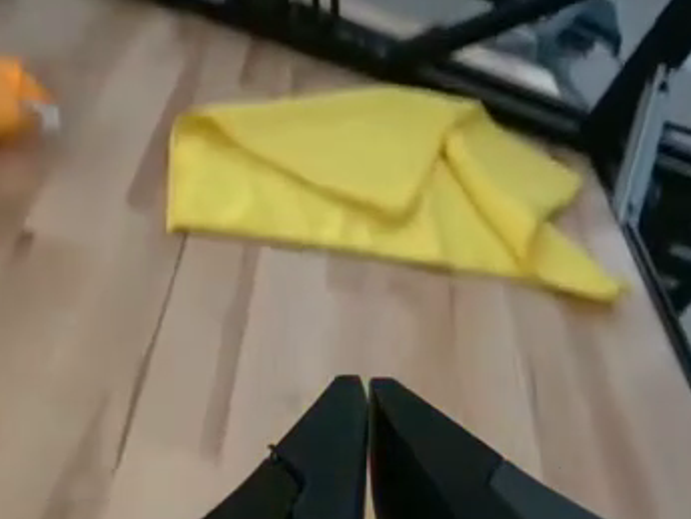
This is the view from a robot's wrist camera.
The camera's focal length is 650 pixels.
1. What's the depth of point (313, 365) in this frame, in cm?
35.1 centimetres
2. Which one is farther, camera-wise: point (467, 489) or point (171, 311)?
point (171, 311)
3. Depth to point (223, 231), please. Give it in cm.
39.8 centimetres
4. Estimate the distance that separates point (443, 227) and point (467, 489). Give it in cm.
42.5 centimetres
